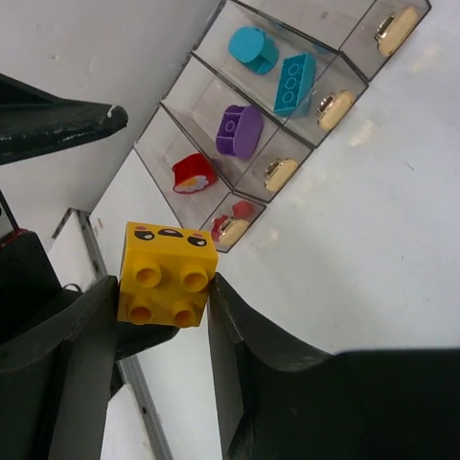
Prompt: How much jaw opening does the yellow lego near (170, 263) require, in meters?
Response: 0.030 meters

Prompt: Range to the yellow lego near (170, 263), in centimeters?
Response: 12.8 centimeters

